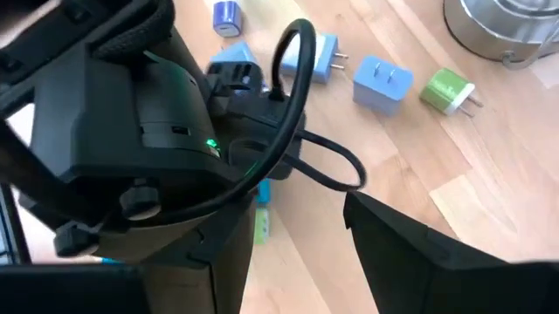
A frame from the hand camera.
How far away does the spot at (383,200) sit from the point where this was shot in cm? Answer: 28
Okay, how far behind the spot at (165,187) does the spot at (511,77) sit in cm? Answer: 17
How far does the spot at (517,171) lie from the point of view of this shot in cm? Answer: 26
the depth at the spot at (436,177) in cm? Answer: 27
